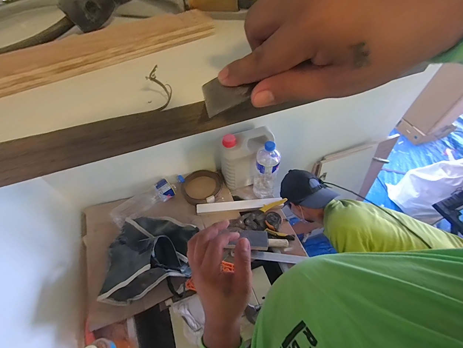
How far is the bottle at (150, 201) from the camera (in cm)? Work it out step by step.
Opposite edges: (113, 221), (183, 178)
True size ≈ 30.1 cm
Size in the image = √((183 − 113)² + (221 − 178)²) = 82 px
Focal length ≈ 220 px
Distance = focal length × true size ÷ size in the image = 220 × 30.1 ÷ 82 = 80.8 cm
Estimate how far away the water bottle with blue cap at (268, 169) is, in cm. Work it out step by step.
Opposite edges: (271, 140), (260, 198)
True size ≈ 20.3 cm
Size in the image = √((271 − 260)² + (198 − 140)²) = 59 px
Distance = focal length × true size ÷ size in the image = 220 × 20.3 ÷ 59 = 75.7 cm
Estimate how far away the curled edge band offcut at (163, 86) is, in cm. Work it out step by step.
Opposite edges: (154, 65), (164, 109)
True size ≈ 3.7 cm
Size in the image = √((164 − 154)² + (109 − 65)²) = 45 px
Distance = focal length × true size ÷ size in the image = 220 × 3.7 ÷ 45 = 18.1 cm
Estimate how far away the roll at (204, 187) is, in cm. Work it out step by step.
Opposite edges: (181, 186), (222, 186)
True size ≈ 16.1 cm
Size in the image = 222 − 181 = 41 px
Distance = focal length × true size ÷ size in the image = 220 × 16.1 ÷ 41 = 86.4 cm
